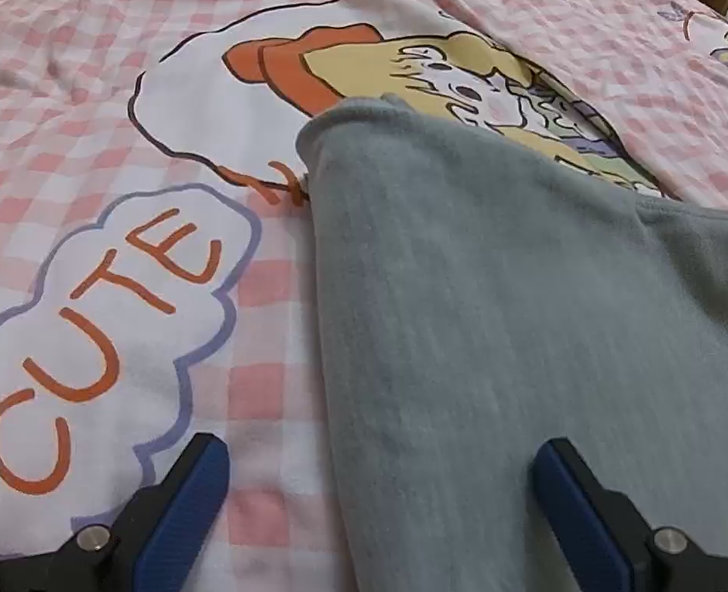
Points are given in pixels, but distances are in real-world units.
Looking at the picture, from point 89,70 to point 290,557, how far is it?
323mm

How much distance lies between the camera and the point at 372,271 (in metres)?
0.112

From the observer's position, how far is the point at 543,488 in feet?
0.307

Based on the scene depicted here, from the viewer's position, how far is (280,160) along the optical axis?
181 millimetres

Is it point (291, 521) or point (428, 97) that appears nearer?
point (291, 521)

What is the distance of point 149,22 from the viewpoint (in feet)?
0.973

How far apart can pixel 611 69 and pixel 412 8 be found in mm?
188

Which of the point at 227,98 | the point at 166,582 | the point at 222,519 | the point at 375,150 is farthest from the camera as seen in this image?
the point at 227,98

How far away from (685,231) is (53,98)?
359 millimetres

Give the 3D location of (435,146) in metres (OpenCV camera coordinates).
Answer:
(0.020, -0.042, 0.129)

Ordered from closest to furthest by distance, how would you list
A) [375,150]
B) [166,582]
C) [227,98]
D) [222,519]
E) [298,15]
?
1. [166,582]
2. [222,519]
3. [375,150]
4. [227,98]
5. [298,15]

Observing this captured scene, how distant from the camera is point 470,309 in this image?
0.372ft

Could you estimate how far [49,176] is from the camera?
0.559 feet

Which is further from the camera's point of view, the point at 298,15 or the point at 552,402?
the point at 298,15

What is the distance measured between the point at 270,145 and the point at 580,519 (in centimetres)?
17.1

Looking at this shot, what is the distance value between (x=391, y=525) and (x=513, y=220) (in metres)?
0.089

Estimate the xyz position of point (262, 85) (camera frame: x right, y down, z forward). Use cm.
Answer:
(-5.1, -10.5, 21.8)

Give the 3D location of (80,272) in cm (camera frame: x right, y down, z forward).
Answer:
(-9.0, -0.8, 13.3)

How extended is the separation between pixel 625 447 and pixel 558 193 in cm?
8.1

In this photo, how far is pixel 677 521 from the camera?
0.331 feet

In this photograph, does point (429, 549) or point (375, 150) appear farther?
point (375, 150)

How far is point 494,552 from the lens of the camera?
8.6 cm

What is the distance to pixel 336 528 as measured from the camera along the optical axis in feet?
0.347
